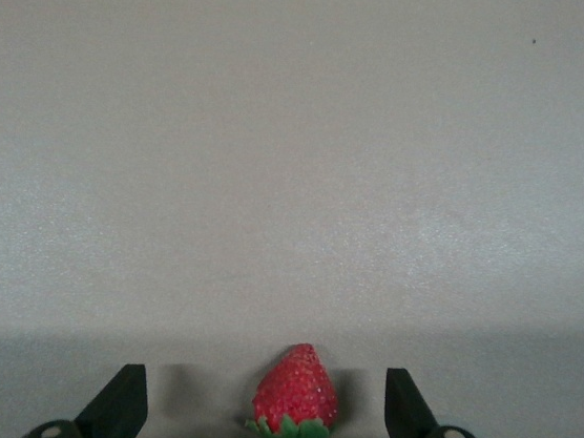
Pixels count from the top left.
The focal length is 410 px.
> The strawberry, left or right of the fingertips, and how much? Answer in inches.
Right: 0.4 inches.
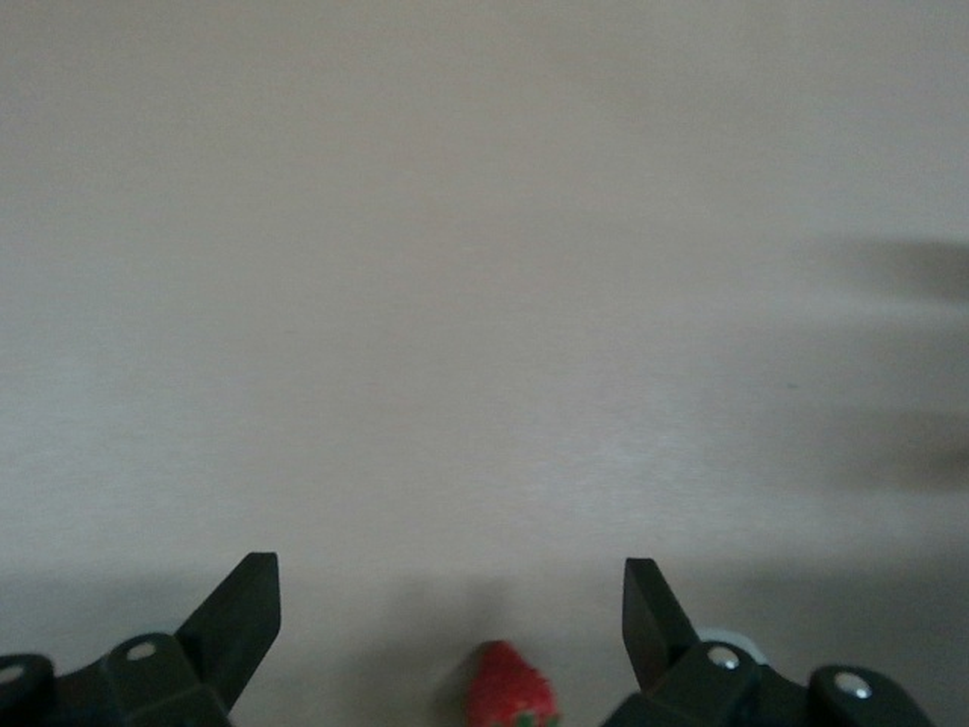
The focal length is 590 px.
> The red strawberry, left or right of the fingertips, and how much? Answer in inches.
Right: 0.7 inches.
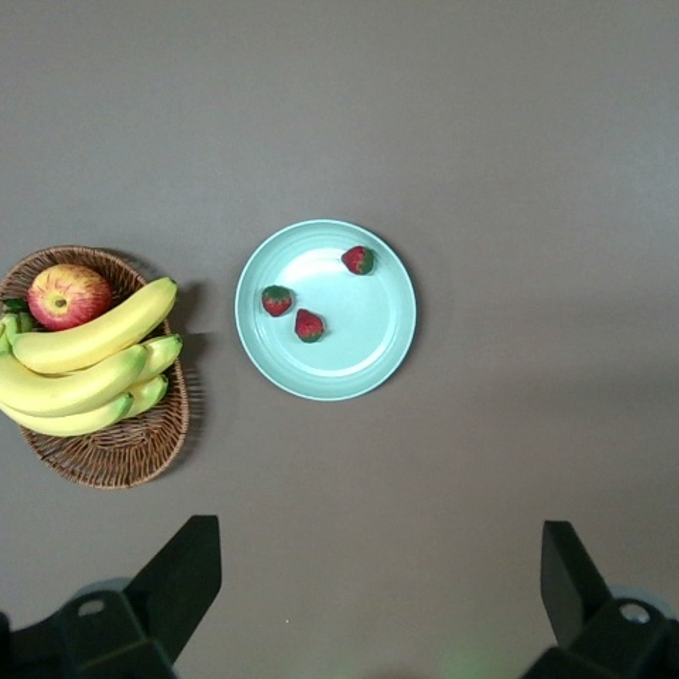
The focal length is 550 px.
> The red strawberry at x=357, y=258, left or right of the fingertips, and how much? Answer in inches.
Left: 2.1 inches.
